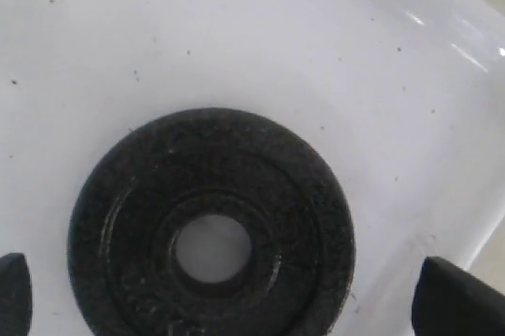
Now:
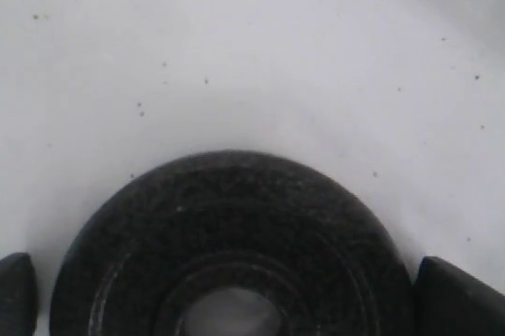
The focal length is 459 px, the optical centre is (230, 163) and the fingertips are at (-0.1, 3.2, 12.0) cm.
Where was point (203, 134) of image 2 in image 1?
[187, 96]
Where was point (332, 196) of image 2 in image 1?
[289, 140]
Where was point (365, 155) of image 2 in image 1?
[314, 113]
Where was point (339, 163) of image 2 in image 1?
[295, 119]
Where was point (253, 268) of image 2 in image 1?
[228, 198]
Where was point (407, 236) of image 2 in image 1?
[347, 176]
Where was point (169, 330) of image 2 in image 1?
[163, 248]
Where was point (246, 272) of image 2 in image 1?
[223, 200]
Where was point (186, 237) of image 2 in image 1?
[175, 175]
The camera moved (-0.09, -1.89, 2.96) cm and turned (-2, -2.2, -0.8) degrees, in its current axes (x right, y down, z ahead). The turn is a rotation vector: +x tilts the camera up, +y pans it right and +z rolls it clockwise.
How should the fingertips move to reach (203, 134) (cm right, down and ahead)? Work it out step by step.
In image 1: (187, 96)
Lens distortion: small
With the camera's turn undone = (187, 96) rotated by (2, 2.2, 0.8) degrees = (206, 79)
Parallax in y = 79 - 134 = -55 px
Pixels from centre = 79 - 163 = -84 px
Depth = (focal length × move down - pixels from centre × move ahead) / parallax = (459 × (-1.89) - (-84) × 2.96) / (-55) = (-867.51 - (-248.64)) / (-55) = -618.87 / (-55) = 11.3 cm
Right of the camera = (x - centre x) × depth / focal length = (203 - 230) × 11.3 / 459 = -0.7 cm
Down from the camera = (y - centre y) × depth / focal length = (134 - 163) × 11.3 / 459 = -0.7 cm
Offset = (right, down, depth) - fingertips = (-0.7, -0.7, 11.3) - (-0.1, 3.2, 12.0) = (-0.6, -3.9, -0.7) cm
If I closed now, would that point be between the fingertips? no
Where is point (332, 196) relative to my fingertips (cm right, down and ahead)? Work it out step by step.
In image 1: (289, 140)
Lens distortion: small
With the camera's turn undone = (289, 140) rotated by (2, 2.2, 0.8) degrees = (308, 125)
Parallax in y = 125 - 196 = -71 px
Pixels from centre = 125 - 163 = -38 px
Depth = (focal length × move down - pixels from centre × move ahead) / parallax = (459 × (-1.89) - (-38) × 2.96) / (-71) = (-867.51 - (-112.48)) / (-71) = -755.03 / (-71) = 10.6 cm
Right of the camera = (x - centre x) × depth / focal length = (332 - 230) × 10.6 / 459 = 2.4 cm
Down from the camera = (y - centre y) × depth / focal length = (196 - 163) × 10.6 / 459 = 0.8 cm
Offset = (right, down, depth) - fingertips = (2.4, 0.8, 10.6) - (-0.1, 3.2, 12.0) = (2.5, -2.4, -1.4) cm
If I closed now, would that point be between the fingertips? no
